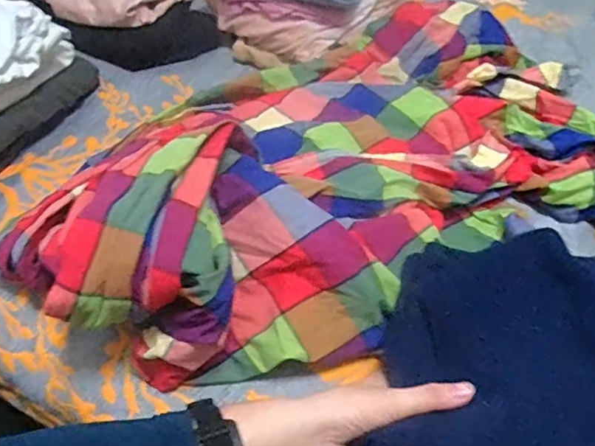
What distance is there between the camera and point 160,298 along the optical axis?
43.0 centimetres

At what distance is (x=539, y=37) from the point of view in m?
1.055

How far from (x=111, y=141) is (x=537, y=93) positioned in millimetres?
608

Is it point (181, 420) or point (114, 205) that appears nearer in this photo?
point (181, 420)

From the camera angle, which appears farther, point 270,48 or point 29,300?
point 270,48

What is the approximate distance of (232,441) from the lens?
365mm

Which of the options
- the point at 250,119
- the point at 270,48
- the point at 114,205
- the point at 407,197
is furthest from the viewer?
the point at 270,48

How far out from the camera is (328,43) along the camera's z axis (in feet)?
2.661

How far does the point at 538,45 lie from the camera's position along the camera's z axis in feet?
3.398

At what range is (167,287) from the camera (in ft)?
1.382

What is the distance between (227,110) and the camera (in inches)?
27.46

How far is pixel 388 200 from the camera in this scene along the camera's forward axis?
0.589 metres

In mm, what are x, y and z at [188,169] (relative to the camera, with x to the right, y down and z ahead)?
(-91, -45, 448)

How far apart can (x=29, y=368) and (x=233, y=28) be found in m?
0.578

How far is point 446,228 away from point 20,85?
0.577 m

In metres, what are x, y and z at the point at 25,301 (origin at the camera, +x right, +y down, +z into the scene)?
(-0.286, 0.082, 0.550)

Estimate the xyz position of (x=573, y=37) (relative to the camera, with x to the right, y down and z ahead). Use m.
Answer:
(0.514, -0.347, 1.050)

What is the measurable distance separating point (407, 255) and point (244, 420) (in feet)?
0.872

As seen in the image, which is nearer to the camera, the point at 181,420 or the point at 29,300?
the point at 181,420

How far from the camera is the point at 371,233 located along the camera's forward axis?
567mm

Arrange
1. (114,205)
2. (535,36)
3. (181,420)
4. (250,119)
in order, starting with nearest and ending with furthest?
(181,420) → (114,205) → (250,119) → (535,36)

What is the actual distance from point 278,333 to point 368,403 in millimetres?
128

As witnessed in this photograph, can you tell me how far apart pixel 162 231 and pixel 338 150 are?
0.916ft
